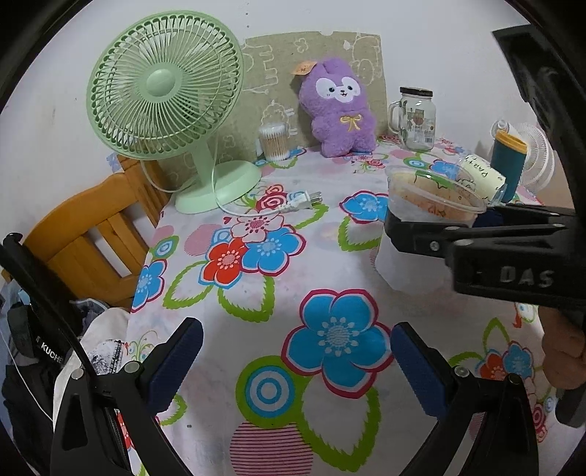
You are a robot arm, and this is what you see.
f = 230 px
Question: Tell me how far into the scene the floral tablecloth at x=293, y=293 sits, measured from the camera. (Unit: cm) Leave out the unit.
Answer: 19.8

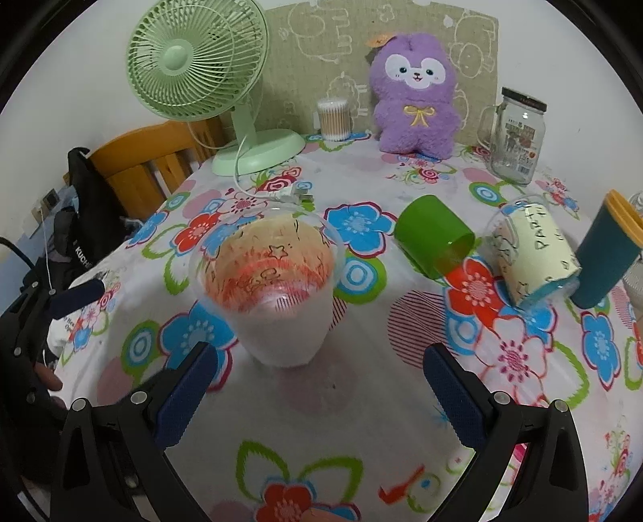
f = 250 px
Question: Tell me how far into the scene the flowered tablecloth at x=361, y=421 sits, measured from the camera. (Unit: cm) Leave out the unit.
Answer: 12.4

